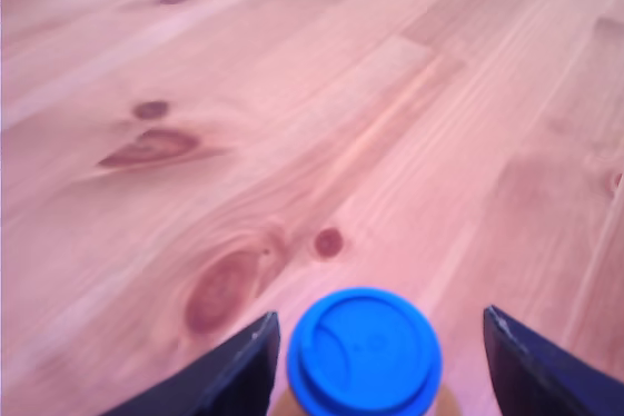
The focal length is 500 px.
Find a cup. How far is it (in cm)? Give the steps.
Position in the image: (364, 358)
Endpoints: (301, 404), (429, 324)
Apparent span = √((429 - 301)² + (404 - 324)²) = 151 px
True span ≈ 3.5 cm
Depth = focal length · true span / apparent span = 500 · 3.5 / 151 = 11.6 cm
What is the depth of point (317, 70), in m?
0.261
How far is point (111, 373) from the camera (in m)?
0.147
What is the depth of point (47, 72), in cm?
24.0
